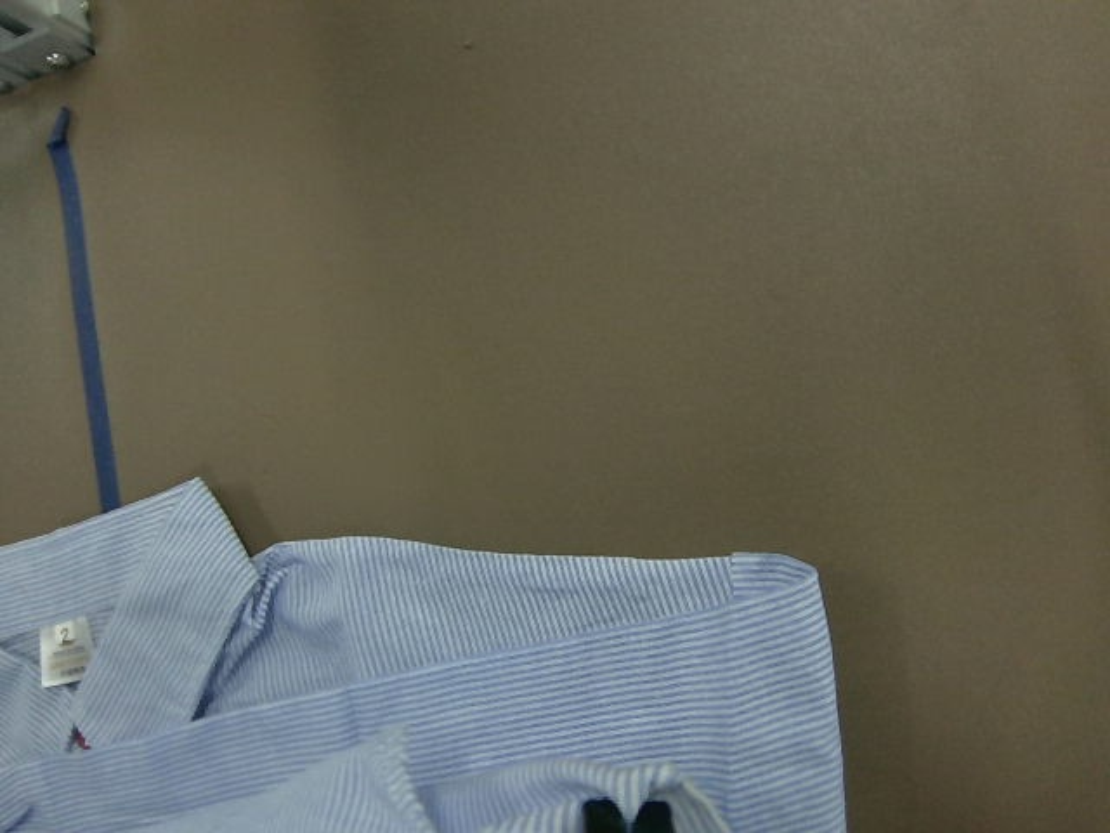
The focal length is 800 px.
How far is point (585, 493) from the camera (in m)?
0.271
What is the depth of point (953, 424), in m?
0.241
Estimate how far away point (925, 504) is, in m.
0.242
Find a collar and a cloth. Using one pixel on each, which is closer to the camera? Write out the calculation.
Collar: at (163, 563), depth ≈ 30.9 cm
Cloth: at (711, 684), depth ≈ 25.1 cm
Comparison: 25.1 < 30.9
Closer to the camera: cloth
